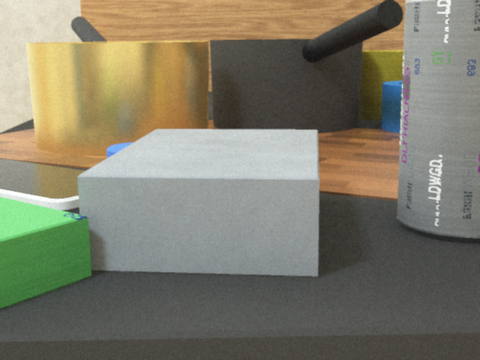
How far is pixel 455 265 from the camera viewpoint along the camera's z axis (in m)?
0.306

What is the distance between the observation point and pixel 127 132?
0.584m

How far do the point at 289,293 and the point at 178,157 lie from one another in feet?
0.317

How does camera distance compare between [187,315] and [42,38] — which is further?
[42,38]

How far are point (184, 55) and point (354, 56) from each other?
0.682 feet

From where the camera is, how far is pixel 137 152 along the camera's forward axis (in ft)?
1.145

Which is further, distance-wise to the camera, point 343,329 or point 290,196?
point 290,196

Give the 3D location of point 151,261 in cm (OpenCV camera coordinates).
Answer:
(-3.8, 3.6, 29.8)

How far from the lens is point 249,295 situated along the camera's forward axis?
0.274 metres

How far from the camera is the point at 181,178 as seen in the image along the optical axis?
0.289 meters

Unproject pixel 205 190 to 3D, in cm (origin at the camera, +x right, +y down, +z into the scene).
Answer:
(-1.4, 0.4, 28.9)

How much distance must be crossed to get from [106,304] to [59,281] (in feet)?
0.092

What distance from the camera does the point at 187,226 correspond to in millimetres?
293

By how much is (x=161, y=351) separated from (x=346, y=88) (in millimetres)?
520

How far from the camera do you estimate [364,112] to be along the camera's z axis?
2.720 feet

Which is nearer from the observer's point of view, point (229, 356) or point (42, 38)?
point (229, 356)

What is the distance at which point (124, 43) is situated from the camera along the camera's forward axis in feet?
1.860
